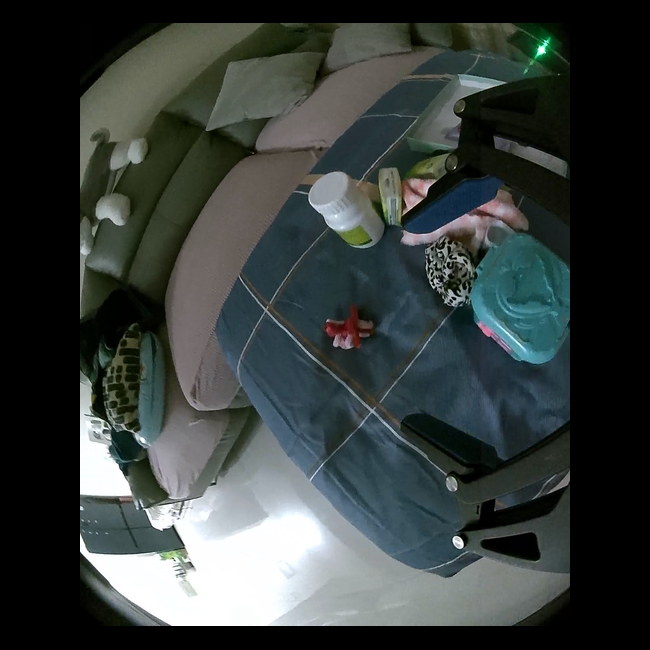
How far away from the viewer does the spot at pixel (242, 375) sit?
34.3cm
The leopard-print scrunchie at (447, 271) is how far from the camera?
17.1cm
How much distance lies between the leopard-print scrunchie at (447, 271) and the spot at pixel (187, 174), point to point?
95.3cm
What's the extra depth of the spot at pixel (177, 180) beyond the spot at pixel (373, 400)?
36.4cm
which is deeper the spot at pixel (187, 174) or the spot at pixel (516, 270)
the spot at pixel (187, 174)
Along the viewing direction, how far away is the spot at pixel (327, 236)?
30.8cm
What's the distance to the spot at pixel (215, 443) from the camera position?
65.5cm
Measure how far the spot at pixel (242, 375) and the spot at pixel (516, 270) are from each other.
37.2cm
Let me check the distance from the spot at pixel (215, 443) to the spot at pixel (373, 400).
71.9cm
